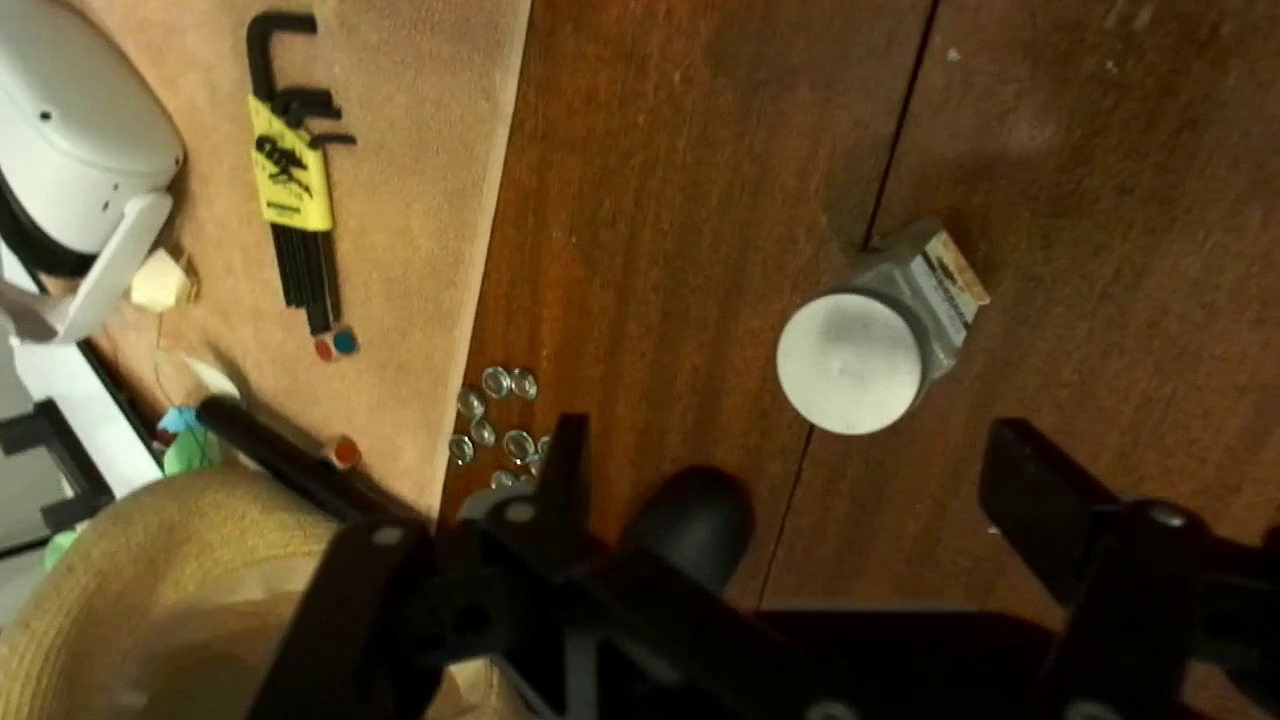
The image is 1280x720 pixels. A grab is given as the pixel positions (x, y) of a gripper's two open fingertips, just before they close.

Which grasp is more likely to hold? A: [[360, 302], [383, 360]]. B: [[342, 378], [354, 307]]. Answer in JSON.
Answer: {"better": "B", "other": "misses"}

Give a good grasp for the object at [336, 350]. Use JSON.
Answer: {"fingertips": [[331, 315], [358, 370]]}

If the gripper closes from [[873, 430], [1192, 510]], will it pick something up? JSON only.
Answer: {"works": false, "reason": "finger_hits_object"}

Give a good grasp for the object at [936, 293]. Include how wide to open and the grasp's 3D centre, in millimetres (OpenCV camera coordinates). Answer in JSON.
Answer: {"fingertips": [[784, 276], [971, 392]], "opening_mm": 67, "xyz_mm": [72, -10, 231]}

